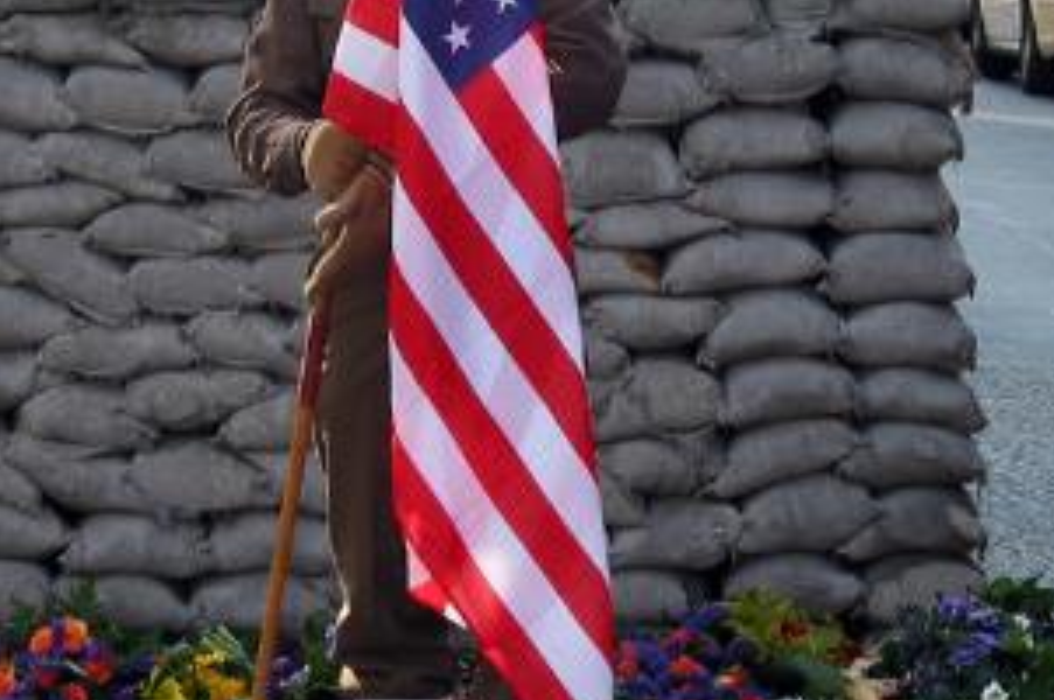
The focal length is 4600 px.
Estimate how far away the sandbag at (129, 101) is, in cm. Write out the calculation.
Edges: (62, 96), (193, 107)
Actual size ≈ 24.1 cm
Size in the image = √((193 − 62)² + (107 − 96)²) = 131 px
Distance = focal length × actual size / size in the image = 4600 × 24.1 / 131 = 846.3 cm
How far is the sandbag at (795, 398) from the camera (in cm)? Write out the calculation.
Edges: (722, 399), (853, 382)
Actual size ≈ 24.3 cm
Size in the image = √((853 − 722)² + (399 − 382)²) = 132 px
Distance = focal length × actual size / size in the image = 4600 × 24.3 / 132 = 846.8 cm
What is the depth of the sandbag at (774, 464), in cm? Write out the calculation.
Edges: (716, 474), (854, 431)
Actual size ≈ 26.7 cm
Size in the image = √((854 − 716)² + (474 − 431)²) = 145 px
Distance = focal length × actual size / size in the image = 4600 × 26.7 / 145 = 847.0 cm
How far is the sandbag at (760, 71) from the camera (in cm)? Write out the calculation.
Edges: (699, 66), (837, 66)
Actual size ≈ 25.7 cm
Size in the image = 837 − 699 = 138 px
Distance = focal length × actual size / size in the image = 4600 × 25.7 / 138 = 856.7 cm
